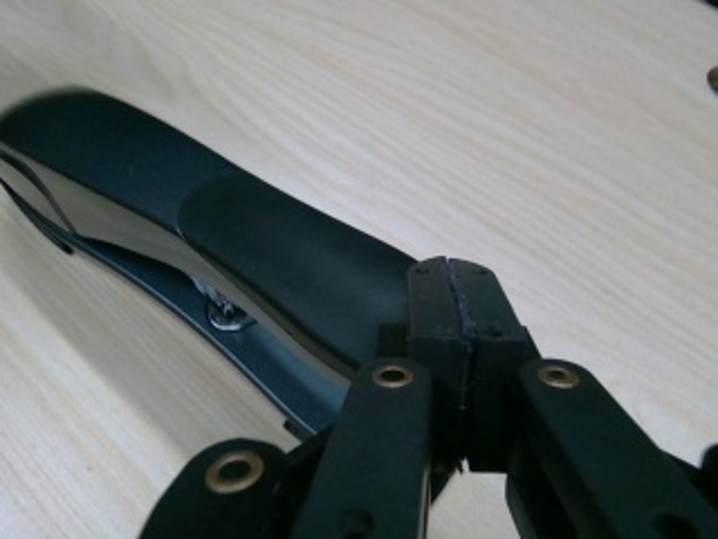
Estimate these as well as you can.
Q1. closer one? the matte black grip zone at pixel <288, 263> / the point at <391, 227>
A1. matte black grip zone at pixel <288, 263>

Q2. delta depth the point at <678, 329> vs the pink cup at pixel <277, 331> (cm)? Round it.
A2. not in view

